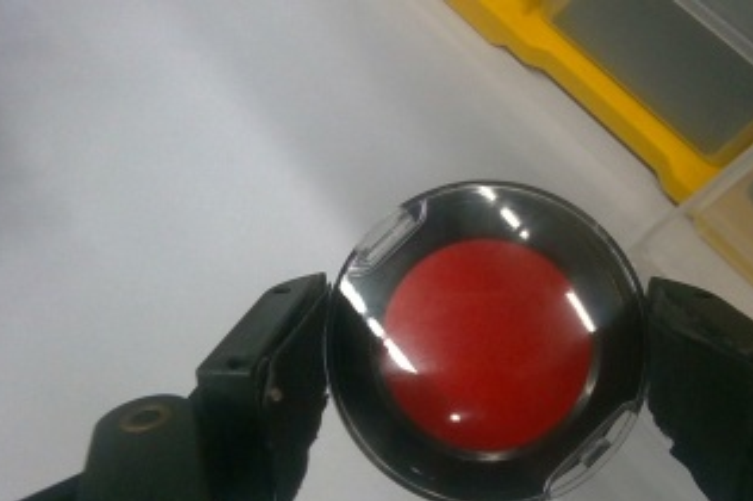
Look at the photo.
grip width for the red disc: 3.4 cm
the red disc range from camera: 8.2 cm
